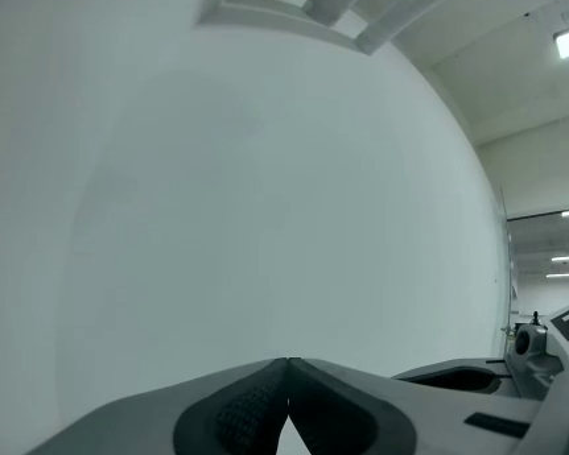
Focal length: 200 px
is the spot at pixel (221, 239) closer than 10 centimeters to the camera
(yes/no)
no
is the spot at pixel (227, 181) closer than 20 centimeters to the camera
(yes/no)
no
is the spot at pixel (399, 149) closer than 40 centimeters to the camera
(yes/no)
no
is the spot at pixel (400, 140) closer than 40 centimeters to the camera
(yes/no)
no
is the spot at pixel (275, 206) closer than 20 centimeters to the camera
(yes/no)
no
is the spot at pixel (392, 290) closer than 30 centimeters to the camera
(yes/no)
no
